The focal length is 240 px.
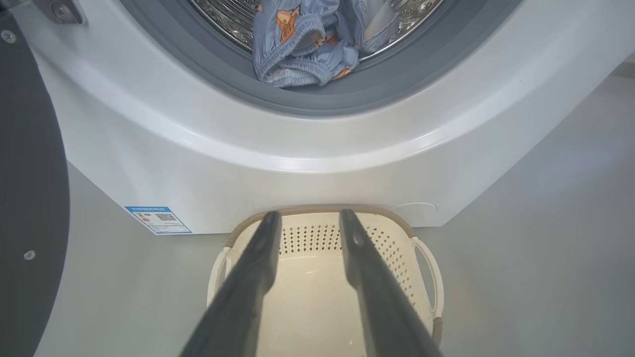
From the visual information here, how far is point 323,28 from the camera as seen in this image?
24.7 cm

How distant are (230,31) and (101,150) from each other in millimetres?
202

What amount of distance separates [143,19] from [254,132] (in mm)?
135

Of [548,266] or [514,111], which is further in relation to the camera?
[548,266]

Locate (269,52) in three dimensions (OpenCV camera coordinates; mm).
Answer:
(-48, -125, 246)

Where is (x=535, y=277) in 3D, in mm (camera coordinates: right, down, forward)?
(420, 197, 445)

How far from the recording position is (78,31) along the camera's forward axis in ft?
0.561

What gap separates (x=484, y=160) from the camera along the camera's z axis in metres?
0.297

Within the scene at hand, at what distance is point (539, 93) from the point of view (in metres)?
0.226

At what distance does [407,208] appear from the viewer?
15.35 inches

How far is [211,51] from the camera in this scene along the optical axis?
202mm

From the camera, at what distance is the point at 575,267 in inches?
18.02

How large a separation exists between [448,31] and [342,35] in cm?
11.1

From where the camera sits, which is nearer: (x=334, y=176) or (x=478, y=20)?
(x=478, y=20)

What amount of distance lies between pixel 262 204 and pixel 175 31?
0.820 ft

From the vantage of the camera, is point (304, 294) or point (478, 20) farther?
point (304, 294)

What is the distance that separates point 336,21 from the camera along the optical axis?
0.258 m
